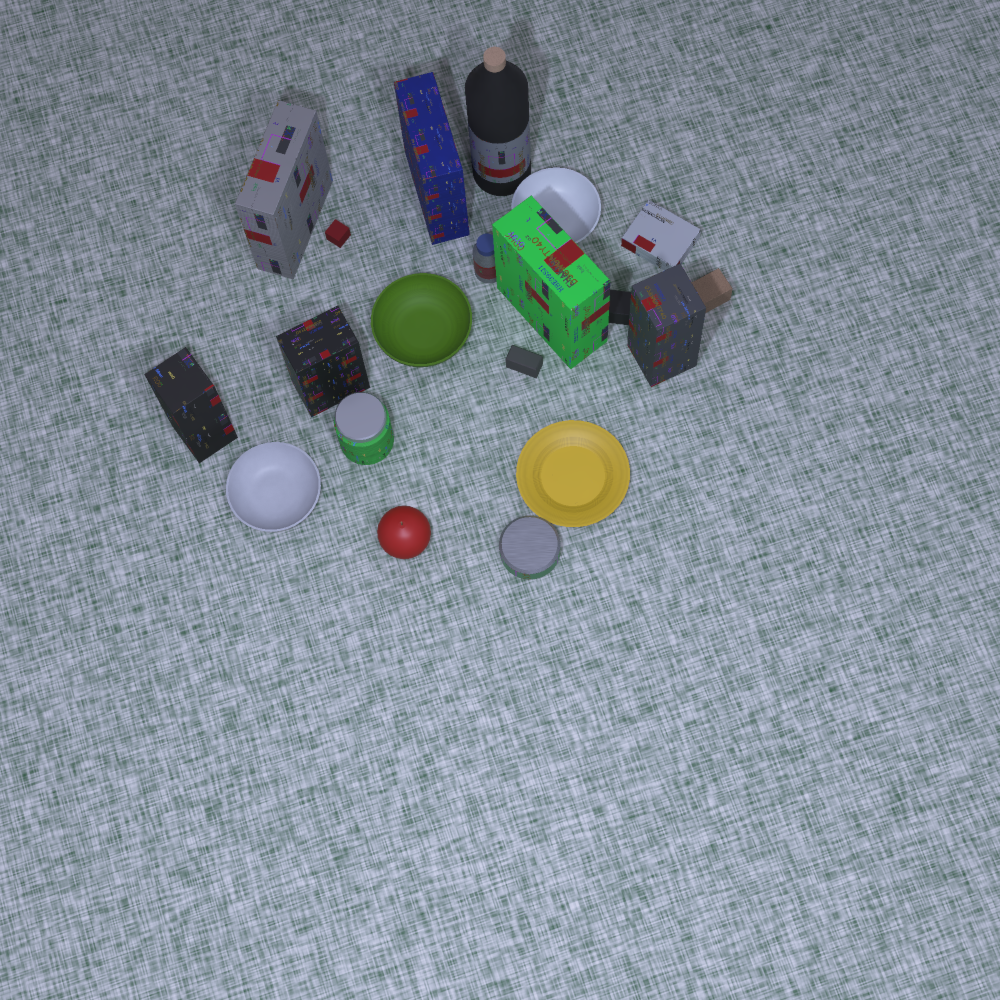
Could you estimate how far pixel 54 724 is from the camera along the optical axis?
2583 mm

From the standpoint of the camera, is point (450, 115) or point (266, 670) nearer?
point (266, 670)

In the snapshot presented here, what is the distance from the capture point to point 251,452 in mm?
2671

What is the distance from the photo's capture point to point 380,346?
2706mm

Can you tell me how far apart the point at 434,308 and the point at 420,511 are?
0.33 metres

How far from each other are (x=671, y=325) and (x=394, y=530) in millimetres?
467

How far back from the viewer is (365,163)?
2.85m

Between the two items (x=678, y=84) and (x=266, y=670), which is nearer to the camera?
(x=266, y=670)

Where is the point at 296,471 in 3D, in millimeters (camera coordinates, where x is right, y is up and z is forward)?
(-289, 40, 2684)

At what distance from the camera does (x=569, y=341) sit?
2.64 meters

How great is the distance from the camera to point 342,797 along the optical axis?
2537 mm

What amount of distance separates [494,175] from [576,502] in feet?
1.65

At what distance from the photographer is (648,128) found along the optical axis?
2854mm

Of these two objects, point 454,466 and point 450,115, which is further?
point 450,115

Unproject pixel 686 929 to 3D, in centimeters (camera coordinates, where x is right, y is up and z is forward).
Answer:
(24.3, -55.9, 246.5)

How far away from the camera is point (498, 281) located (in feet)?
9.01

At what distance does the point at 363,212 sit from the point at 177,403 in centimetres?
48.1
